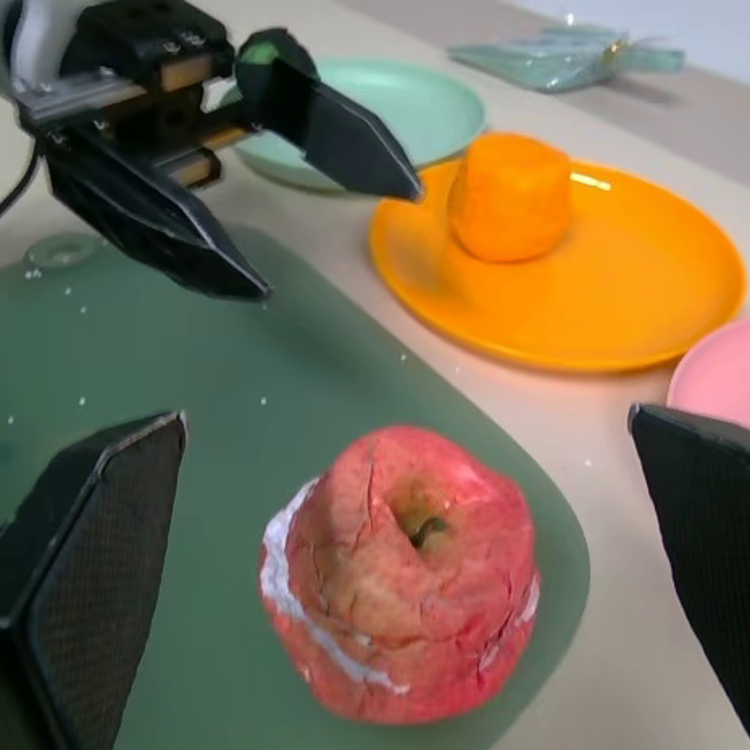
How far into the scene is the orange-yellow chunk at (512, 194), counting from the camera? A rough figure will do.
33 centimeters from the camera.
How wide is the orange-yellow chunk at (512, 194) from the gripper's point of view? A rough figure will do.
It measures about 7 centimeters.
